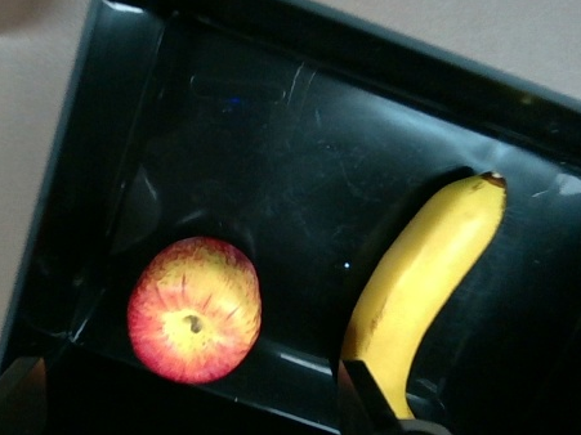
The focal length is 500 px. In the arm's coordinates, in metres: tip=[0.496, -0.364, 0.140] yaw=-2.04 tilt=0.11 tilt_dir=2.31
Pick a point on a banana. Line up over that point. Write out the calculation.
Banana: at (443, 241)
Where the gripper would land: (209, 291)
Offset right in the image ≈ 0.122 m
Offset up in the image ≈ 0.017 m
Image right, in the arm's axes = (cos(yaw), sin(yaw)) = (cos(-2.04), sin(-2.04)) = (-0.452, -0.892)
Image up, in the arm's axes = (-sin(yaw), cos(yaw)) = (0.892, -0.452)
Move = offset right × image right + offset up × image up = 0.122 × (-0.452, -0.892) + 0.017 × (0.892, -0.452) = (-0.040, -0.117) m
New position = tip + move = (0.496, -0.364) + (-0.040, -0.117) = (0.456, -0.481) m
Distance to move = √((-0.040)² + (-0.117)²) = 0.124 m
Already lined up (within 0.02 m)? 0.124 ≥ 0.02, so no
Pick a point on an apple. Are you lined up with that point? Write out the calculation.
Apple: at (195, 305)
Where the gripper would land: (209, 291)
Offset right in the image ≈ -0.008 m
Offset up in the image ≈ -0.007 m
Image right, in the arm's axes = (cos(yaw), sin(yaw)) = (cos(-2.04), sin(-2.04)) = (-0.452, -0.892)
Image up, in the arm's axes = (-sin(yaw), cos(yaw)) = (0.892, -0.452)
Move = offset right × image right + offset up × image up = -0.008 × (-0.452, -0.892) + (-0.007) × (0.892, -0.452) = (-0.003, 0.010) m
New position = tip + move = (0.496, -0.364) + (-0.003, 0.010) = (0.493, -0.354) m
Distance to move = √((-0.003)² + 0.010²) = 0.010 m
Lined up (within 0.02 m)? 0.010 < 0.02, so yes
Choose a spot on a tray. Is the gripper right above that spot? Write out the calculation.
Tray: at (251, 116)
Where the gripper would land: (209, 291)
Offset right in the image ≈ 0.022 m
Offset up in the image ≈ 0.083 m
Image right, in the arm's axes = (cos(yaw), sin(yaw)) = (cos(-2.04), sin(-2.04)) = (-0.452, -0.892)
Image up, in the arm's axes = (-sin(yaw), cos(yaw)) = (0.892, -0.452)
Move = offset right × image right + offset up × image up = 0.022 × (-0.452, -0.892) + 0.083 × (0.892, -0.452) = (0.064, -0.057) m
New position = tip + move = (0.496, -0.364) + (0.064, -0.057) = (0.560, -0.421) m
Distance to move = √(0.064² + (-0.057)²) = 0.086 m
Lined up (within 0.02 m)? 0.086 ≥ 0.02, so no
